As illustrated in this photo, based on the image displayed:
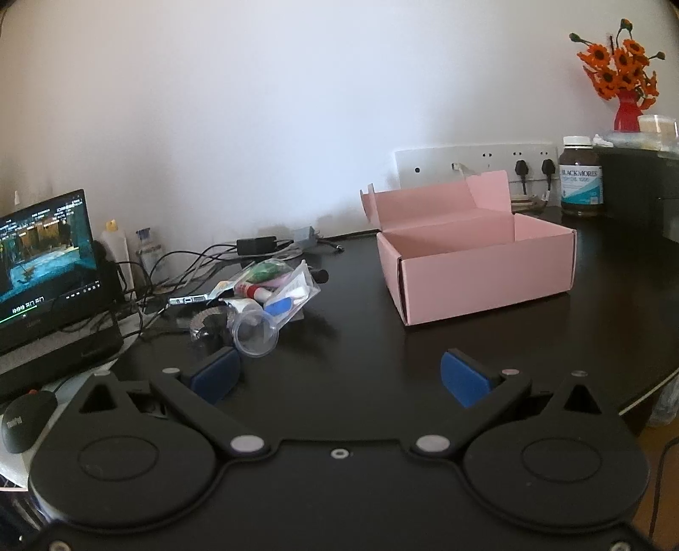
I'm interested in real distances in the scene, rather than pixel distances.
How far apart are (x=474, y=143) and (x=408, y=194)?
0.29m

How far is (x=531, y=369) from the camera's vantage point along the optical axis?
0.17 metres

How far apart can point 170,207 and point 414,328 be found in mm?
612

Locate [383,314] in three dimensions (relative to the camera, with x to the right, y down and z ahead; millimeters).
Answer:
(38, 35, 285)

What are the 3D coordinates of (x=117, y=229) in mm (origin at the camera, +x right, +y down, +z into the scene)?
(-545, -115, 622)

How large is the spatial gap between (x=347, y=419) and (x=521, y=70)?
80.8 cm

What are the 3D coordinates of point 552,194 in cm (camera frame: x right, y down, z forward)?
(50.7, -19.7, 62.5)

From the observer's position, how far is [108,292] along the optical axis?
49.6 cm

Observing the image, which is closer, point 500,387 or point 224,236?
point 500,387

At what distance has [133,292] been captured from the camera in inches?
22.32

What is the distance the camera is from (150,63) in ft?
1.70

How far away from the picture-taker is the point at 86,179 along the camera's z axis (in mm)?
587

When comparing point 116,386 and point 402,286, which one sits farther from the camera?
point 402,286

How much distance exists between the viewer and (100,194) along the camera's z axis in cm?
60.2

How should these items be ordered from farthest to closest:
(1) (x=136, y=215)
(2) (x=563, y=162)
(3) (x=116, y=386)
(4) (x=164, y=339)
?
(1) (x=136, y=215), (2) (x=563, y=162), (4) (x=164, y=339), (3) (x=116, y=386)

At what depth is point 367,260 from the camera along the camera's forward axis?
461 millimetres

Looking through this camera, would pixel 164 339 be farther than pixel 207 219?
No

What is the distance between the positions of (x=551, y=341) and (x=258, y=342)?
8.89 inches

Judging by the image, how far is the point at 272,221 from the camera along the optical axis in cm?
64.7

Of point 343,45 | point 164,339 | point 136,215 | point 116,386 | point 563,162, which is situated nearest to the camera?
point 116,386

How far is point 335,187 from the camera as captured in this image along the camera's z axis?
0.63m

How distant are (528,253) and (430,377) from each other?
136mm

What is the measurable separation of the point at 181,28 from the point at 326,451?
0.85m
